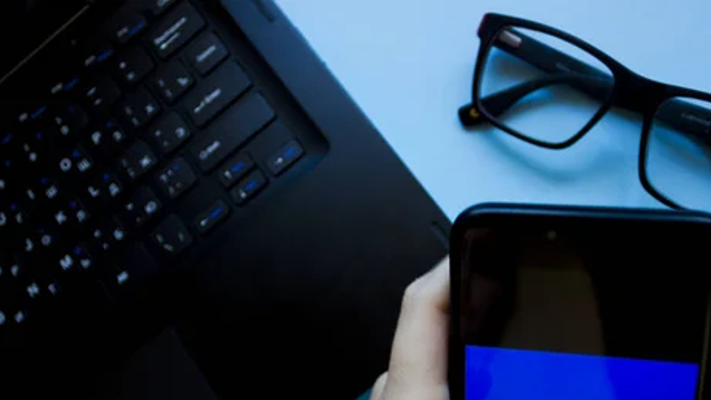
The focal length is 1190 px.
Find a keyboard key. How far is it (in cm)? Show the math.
Location: (231, 131)
Edge pixels: (199, 162), (265, 103)
Size in pixels = √((265 − 199)² + (162 − 103)²) = 89 px
Actual size ≈ 3.3 cm
Depth = focal length × actual size ÷ size in pixels = 1190 × 3.3 ÷ 89 = 44.1 cm
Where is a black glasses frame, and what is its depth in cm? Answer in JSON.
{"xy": [648, 109], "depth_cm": 46.1}
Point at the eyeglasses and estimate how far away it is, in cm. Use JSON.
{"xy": [673, 123], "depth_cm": 46.5}
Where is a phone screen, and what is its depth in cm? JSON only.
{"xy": [583, 388], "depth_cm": 38.0}
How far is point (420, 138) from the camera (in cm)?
47.5
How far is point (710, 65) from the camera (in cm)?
47.0
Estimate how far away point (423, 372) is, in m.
0.401
